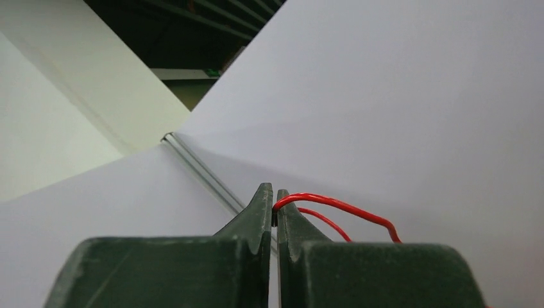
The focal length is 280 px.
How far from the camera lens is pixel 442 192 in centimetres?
62.5

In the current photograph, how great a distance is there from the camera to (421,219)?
653 mm

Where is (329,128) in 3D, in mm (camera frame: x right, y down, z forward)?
(121, -66, 638)

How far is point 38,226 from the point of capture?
0.366m

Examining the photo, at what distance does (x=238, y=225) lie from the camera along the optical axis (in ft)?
0.294

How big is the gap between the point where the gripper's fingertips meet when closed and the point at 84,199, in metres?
0.423

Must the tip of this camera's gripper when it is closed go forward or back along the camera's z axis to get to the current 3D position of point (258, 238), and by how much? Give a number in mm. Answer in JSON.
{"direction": "back", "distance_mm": 71}

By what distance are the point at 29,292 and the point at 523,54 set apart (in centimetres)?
86.0

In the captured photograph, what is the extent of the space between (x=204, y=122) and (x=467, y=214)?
661 mm

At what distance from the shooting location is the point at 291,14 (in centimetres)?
59.0

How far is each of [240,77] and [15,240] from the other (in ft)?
1.597

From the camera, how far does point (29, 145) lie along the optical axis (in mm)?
983

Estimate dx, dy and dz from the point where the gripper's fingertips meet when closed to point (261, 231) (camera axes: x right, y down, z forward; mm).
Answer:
(-4, 4, -65)

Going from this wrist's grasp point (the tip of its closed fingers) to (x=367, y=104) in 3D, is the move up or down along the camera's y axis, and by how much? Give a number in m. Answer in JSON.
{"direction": "up", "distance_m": 0.132}

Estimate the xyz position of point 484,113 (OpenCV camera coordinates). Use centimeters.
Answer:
(42.7, -8.8, 56.4)

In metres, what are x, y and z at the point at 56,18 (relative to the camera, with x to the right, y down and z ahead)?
(-0.951, -0.598, 1.182)

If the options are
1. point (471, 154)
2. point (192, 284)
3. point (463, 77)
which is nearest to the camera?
point (192, 284)

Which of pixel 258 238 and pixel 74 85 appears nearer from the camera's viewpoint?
pixel 258 238

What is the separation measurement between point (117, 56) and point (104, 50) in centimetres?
6.2

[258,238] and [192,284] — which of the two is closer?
[192,284]

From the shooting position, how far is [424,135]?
0.600 metres

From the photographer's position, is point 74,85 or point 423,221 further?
point 74,85

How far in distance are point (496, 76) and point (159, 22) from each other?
89.75 inches

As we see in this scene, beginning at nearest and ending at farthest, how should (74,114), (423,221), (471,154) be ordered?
(471,154) → (423,221) → (74,114)

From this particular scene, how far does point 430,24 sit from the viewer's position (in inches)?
21.33

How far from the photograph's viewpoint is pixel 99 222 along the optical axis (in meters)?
0.429

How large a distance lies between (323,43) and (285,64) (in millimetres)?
94
